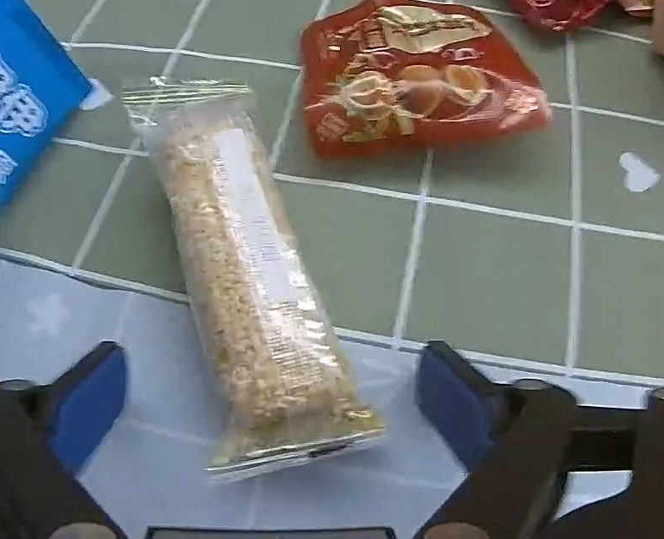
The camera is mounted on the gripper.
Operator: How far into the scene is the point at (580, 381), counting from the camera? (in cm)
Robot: 16.5 centimetres or so.
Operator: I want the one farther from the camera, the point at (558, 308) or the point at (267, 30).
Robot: The point at (267, 30) is further away.
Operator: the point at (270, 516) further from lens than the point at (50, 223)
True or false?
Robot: false
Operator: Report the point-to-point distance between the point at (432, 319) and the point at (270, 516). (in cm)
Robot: About 6.9 centimetres apart.
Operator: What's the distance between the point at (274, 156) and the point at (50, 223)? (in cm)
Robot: approx 7.7 centimetres
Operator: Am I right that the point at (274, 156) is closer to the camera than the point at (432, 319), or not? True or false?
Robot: false
